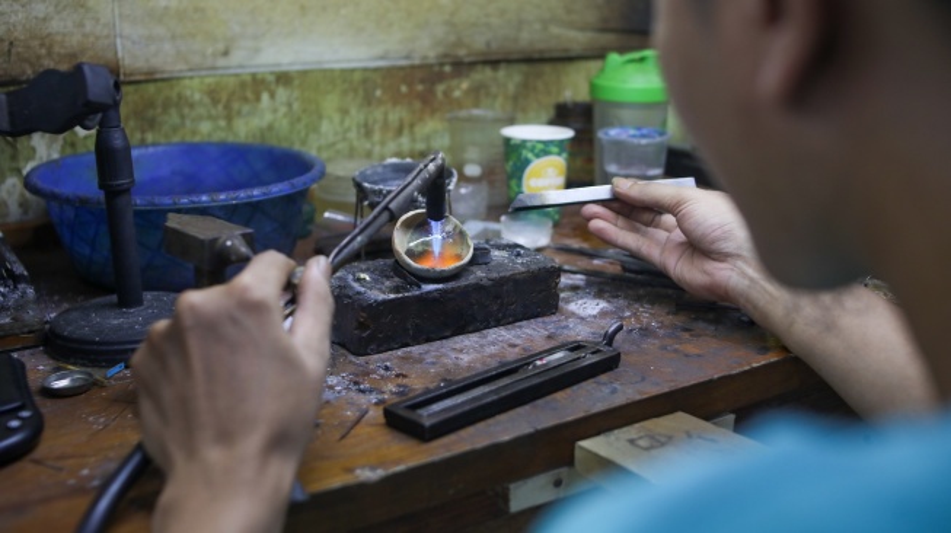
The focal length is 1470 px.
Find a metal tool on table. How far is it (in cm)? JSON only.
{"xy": [503, 386], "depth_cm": 110.8}
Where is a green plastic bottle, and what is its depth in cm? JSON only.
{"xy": [626, 98], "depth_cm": 172.7}
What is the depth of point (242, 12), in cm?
158.7
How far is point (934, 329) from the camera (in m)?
0.779
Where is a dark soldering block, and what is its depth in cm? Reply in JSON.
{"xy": [439, 302], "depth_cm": 120.4}
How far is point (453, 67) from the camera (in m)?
1.775
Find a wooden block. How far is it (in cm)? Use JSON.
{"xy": [657, 447], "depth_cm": 107.7}
